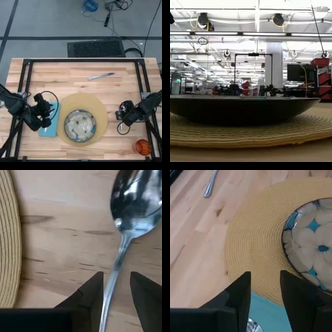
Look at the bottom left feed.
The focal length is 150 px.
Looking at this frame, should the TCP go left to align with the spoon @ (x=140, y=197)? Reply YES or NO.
NO

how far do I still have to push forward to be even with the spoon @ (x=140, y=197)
roughly 1 cm

